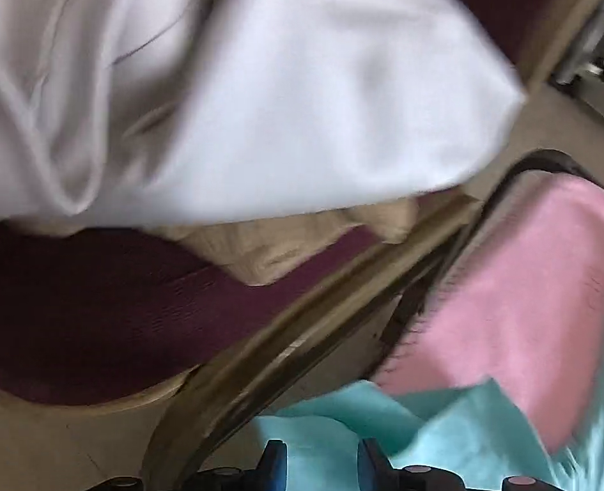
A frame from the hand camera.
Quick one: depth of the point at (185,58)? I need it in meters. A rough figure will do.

0.09 meters

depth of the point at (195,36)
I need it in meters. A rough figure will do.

0.09 meters

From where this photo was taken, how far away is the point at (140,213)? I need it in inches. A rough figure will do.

4 inches

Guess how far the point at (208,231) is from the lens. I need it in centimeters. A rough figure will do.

15 centimeters

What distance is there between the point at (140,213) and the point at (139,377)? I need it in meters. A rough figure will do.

0.08 meters

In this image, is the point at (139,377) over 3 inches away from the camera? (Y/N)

Y

